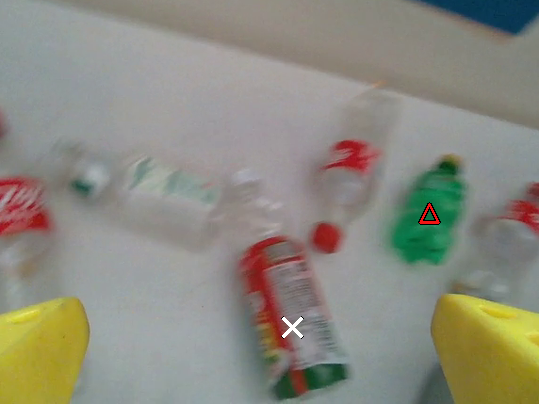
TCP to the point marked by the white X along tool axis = 13.5 centimeters
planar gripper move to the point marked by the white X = right: 2.7 centimeters, down: 15.2 centimeters
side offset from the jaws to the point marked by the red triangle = right: 18.9 centimeters
